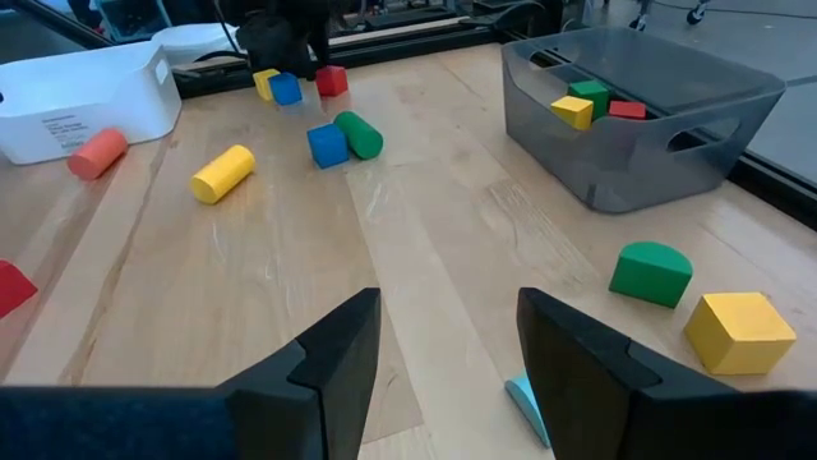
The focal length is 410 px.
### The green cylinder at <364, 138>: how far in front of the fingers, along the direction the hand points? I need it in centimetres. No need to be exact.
The green cylinder at <364, 138> is 31 cm ahead.

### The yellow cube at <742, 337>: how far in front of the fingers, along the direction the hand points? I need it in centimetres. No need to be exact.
The yellow cube at <742, 337> is 7 cm ahead.

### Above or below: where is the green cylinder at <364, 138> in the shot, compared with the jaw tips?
In the shot, the green cylinder at <364, 138> is above the jaw tips.

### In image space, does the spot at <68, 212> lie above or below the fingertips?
In the frame, the spot at <68, 212> is above the fingertips.

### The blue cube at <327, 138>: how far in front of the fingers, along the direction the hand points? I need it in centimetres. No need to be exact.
The blue cube at <327, 138> is 31 cm ahead.

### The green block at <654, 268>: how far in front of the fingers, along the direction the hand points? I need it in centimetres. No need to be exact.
The green block at <654, 268> is 12 cm ahead.

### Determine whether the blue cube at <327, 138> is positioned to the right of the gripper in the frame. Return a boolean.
False

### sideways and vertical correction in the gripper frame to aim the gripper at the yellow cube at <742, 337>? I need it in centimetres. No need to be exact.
Move the gripper 15 cm to the right and 6 cm down.

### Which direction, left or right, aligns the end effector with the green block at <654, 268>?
The answer is right.

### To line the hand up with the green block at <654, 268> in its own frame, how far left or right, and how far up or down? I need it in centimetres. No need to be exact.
The sideways and vertical offset from the gripper's axis to the green block at <654, 268> is 13 cm to the right and 5 cm down.

